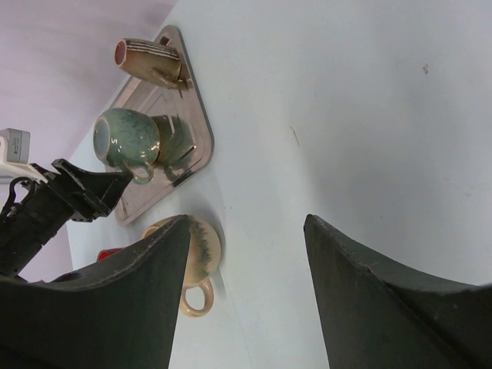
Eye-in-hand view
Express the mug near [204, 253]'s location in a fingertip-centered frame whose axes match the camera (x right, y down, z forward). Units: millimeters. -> (-58, 70, 243)
